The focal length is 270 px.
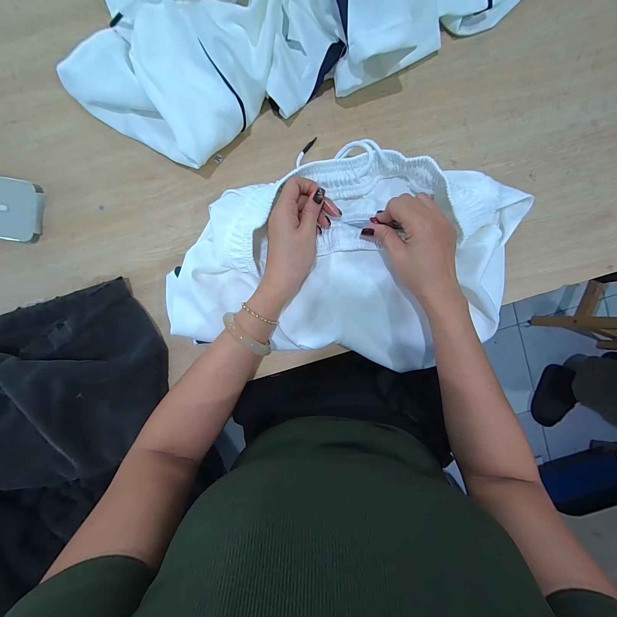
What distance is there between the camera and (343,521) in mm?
225

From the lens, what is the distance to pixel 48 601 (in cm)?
16.1

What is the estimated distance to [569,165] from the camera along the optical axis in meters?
0.370

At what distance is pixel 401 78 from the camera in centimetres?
36.0

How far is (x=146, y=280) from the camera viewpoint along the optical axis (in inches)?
14.62

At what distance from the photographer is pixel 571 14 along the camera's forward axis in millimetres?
351

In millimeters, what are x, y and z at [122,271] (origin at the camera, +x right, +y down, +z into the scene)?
(-254, -50, 372)

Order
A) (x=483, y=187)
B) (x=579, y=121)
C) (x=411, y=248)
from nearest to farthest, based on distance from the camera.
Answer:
(x=411, y=248)
(x=483, y=187)
(x=579, y=121)

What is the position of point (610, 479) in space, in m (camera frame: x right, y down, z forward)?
(1.240, 0.704, 1.105)

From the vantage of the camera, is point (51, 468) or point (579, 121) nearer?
point (51, 468)

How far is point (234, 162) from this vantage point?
14.30 inches

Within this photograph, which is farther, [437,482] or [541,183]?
[541,183]

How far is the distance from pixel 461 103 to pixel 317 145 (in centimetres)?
20.0

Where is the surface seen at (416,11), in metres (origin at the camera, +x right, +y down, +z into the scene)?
(0.124, -0.340, 0.313)

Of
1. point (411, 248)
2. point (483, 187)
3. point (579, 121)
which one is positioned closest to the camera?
point (411, 248)

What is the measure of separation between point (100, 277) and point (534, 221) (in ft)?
1.975

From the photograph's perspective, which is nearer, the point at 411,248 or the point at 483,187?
the point at 411,248

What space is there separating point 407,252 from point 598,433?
1.585 metres

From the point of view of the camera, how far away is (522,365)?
47.12 inches

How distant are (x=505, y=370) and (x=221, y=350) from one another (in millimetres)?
1357

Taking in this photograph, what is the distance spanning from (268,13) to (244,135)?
118 mm

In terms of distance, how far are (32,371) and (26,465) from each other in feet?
0.393

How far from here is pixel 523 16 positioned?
1.150 feet
